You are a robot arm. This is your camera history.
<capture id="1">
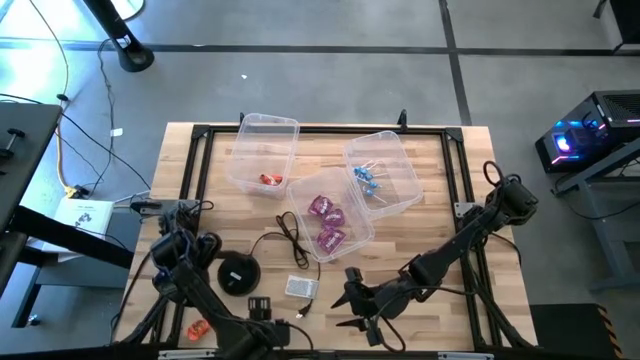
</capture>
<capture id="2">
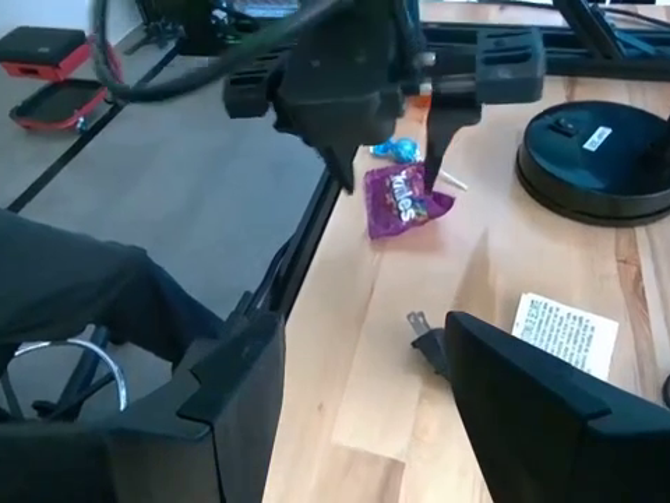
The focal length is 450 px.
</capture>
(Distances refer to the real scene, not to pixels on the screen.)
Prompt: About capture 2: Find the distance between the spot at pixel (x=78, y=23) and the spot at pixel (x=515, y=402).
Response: 3.039 metres

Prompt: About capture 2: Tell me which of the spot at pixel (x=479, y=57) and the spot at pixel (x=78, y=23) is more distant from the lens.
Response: the spot at pixel (x=78, y=23)

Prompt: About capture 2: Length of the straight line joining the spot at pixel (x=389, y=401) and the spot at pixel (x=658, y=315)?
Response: 0.182 metres

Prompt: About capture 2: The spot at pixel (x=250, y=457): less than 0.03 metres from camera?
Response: no

